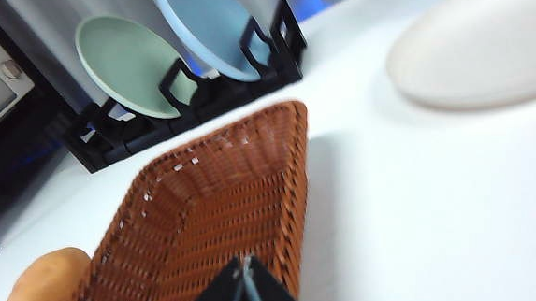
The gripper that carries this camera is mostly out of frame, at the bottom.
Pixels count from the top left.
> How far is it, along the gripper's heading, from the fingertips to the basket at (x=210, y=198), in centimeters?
To be level with the basket at (x=210, y=198), the gripper must still advance 30.0 cm.
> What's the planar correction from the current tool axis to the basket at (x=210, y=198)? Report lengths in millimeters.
In the gripper's frame, pointing the fingers straight at the basket at (x=210, y=198) calls for a shift of 36 mm to the left and 98 mm down.
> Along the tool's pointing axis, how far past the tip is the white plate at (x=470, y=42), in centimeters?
The forward offset of the white plate at (x=470, y=42) from the gripper's fingertips along the approach axis is 33.2 cm.
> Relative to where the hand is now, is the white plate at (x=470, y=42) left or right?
Measured against the claw, the white plate at (x=470, y=42) lies right.
